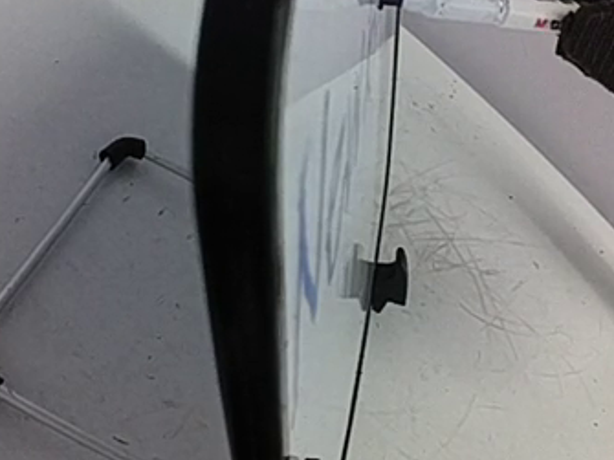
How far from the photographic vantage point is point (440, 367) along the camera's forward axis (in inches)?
13.49

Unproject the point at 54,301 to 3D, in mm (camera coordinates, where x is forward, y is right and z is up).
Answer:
(236, -101, -30)

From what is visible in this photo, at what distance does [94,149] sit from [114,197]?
0.031m

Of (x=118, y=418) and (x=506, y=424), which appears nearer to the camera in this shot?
(x=118, y=418)

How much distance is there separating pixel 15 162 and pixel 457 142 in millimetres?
400

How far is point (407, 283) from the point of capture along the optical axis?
0.378 m

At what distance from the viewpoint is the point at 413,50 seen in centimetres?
65.5

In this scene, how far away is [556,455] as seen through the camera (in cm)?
34.8

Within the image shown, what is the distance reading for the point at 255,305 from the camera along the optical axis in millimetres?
56

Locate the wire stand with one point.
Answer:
[43,248]

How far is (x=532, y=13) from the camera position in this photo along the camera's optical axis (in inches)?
6.06

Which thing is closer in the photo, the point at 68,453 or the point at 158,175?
the point at 68,453

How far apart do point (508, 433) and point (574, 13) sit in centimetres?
25.9

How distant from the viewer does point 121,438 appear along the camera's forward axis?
0.709ft

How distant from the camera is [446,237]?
43.7 centimetres

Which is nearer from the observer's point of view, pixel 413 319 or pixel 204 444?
pixel 204 444

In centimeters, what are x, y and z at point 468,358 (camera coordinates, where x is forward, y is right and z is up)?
(36.2, 9.7, -7.8)

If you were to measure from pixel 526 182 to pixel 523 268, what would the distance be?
148mm
